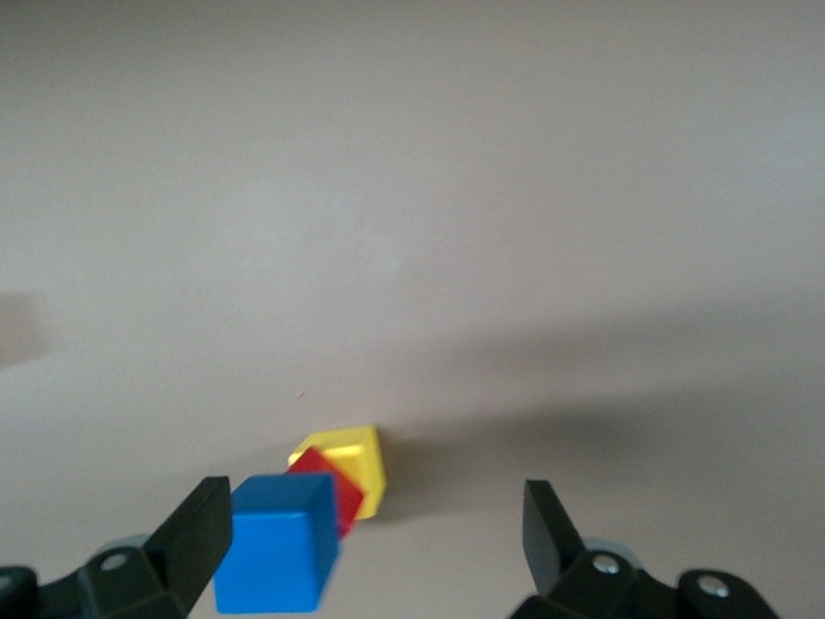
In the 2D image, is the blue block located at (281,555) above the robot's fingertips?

no

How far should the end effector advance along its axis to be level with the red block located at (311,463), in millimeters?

132 millimeters

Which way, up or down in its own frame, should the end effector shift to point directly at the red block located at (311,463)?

down

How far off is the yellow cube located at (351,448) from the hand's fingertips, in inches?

6 inches

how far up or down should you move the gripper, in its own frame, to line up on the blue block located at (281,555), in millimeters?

54 millimeters down

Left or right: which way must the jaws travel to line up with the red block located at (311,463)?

left

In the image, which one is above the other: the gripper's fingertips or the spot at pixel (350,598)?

the gripper's fingertips

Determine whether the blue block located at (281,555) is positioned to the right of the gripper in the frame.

no

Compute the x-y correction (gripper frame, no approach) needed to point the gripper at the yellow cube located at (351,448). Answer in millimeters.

29 millimeters left, then 46 millimeters down

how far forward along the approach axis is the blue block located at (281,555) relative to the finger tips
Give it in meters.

0.05 meters

